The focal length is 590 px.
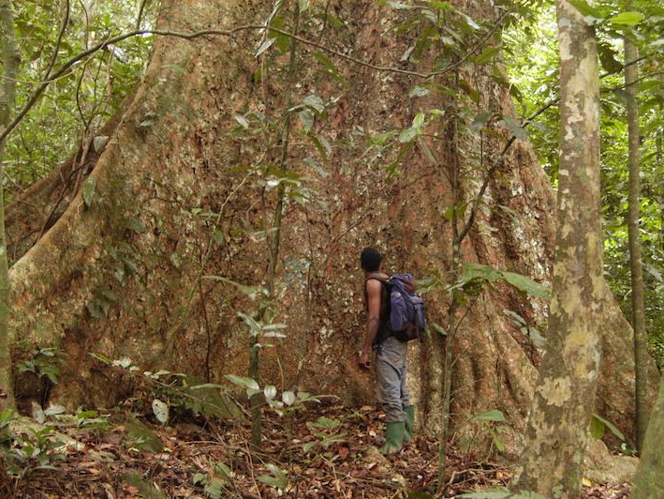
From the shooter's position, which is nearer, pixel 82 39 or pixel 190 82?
pixel 190 82

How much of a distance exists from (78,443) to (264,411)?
1829mm

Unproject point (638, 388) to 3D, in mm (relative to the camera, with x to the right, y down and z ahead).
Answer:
(2794, 1269, 5345)

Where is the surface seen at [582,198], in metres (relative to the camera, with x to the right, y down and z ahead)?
(1.24, -0.25, 2.89)

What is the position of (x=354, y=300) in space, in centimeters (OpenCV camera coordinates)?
(21, 47, 543)

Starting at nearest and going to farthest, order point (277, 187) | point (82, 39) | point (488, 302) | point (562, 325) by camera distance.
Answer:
point (562, 325)
point (277, 187)
point (488, 302)
point (82, 39)

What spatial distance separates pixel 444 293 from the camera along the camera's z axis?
509 centimetres

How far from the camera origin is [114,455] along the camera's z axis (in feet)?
11.9

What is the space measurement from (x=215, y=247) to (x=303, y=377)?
139 centimetres

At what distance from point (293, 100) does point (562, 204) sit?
143 inches

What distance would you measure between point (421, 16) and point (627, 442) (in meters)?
4.28

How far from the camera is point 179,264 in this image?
506 cm

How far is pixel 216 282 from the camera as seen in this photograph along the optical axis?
17.2 feet

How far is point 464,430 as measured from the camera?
4781mm

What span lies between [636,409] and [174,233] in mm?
4450

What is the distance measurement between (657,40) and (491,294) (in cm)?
277

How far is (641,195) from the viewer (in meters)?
7.65

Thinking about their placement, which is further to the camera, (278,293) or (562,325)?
(278,293)

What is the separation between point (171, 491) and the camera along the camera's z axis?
3.49 m

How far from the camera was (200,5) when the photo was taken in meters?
5.70

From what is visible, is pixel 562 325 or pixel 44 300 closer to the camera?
pixel 562 325

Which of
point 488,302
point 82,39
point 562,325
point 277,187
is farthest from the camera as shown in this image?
point 82,39

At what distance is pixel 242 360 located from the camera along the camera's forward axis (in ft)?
17.0
